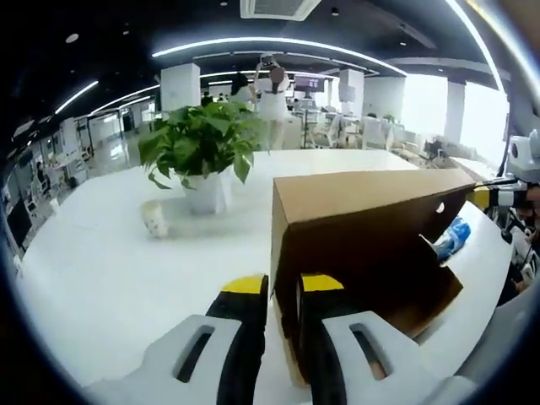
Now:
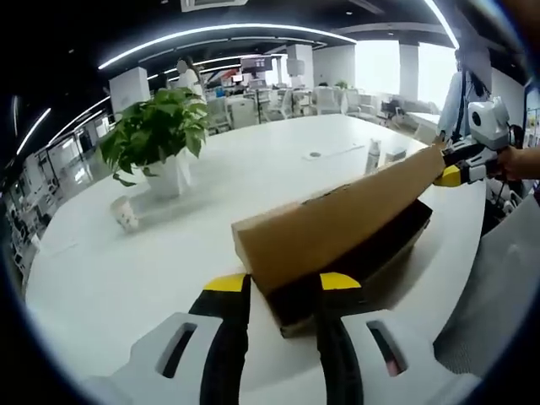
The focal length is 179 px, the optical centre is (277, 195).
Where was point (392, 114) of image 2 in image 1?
[434, 155]
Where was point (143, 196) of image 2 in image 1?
[176, 203]
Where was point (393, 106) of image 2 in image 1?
[436, 147]
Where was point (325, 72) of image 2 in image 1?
[374, 103]
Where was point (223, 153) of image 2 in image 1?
[266, 174]
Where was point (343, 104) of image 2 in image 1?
[389, 138]
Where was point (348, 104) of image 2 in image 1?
[393, 139]
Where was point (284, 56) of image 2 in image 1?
[336, 80]
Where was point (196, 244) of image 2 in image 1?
[224, 272]
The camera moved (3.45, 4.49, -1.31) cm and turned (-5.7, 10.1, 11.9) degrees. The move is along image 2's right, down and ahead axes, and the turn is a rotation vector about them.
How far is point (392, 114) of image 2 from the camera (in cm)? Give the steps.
Match in image 1: (434, 155)
Lens distortion: too large to triangulate
Estimated depth ≈ 366.5 cm
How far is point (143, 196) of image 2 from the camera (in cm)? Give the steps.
Match in image 1: (176, 203)
Lens distortion: too large to triangulate
Estimated depth ≈ 48.9 cm
